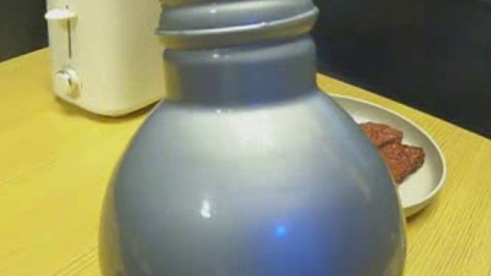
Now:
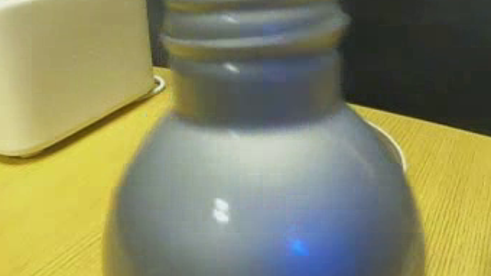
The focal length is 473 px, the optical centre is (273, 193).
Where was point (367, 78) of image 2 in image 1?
[417, 84]
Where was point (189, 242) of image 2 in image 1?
moved
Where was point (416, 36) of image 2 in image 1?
[471, 51]
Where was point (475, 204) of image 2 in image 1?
out of view
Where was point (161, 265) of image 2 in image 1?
moved
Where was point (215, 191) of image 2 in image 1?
moved
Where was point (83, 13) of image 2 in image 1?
out of view
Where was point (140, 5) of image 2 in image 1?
out of view
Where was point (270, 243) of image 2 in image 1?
moved
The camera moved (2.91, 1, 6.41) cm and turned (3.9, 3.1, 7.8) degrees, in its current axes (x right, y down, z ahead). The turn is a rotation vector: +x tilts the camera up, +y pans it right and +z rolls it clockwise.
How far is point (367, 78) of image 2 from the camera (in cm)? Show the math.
Match in image 1: (417, 84)
Lens distortion: too large to triangulate
Depth ≈ 59.9 cm
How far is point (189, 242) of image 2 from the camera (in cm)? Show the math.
Match in image 1: it moved, so can't triangulate
Depth ≈ 6.7 cm
